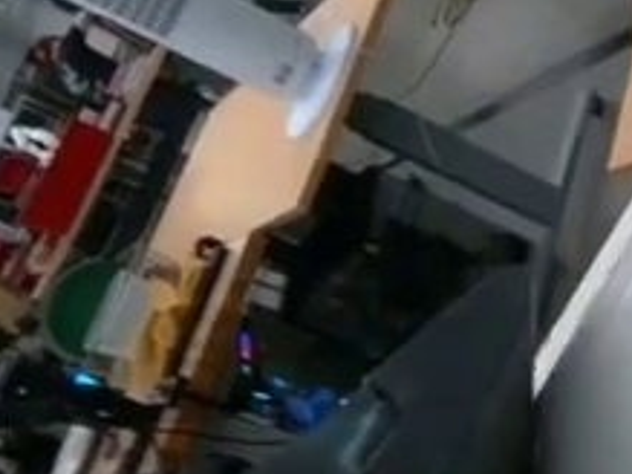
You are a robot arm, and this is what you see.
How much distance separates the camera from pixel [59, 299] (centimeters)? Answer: 245.7 cm.
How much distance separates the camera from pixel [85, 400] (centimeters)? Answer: 219.8 cm.
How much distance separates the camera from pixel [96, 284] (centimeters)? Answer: 240.6 cm.
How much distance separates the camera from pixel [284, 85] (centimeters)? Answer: 205.9 cm.
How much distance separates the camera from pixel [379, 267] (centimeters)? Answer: 248.8 cm.
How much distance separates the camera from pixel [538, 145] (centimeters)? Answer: 278.2 cm.
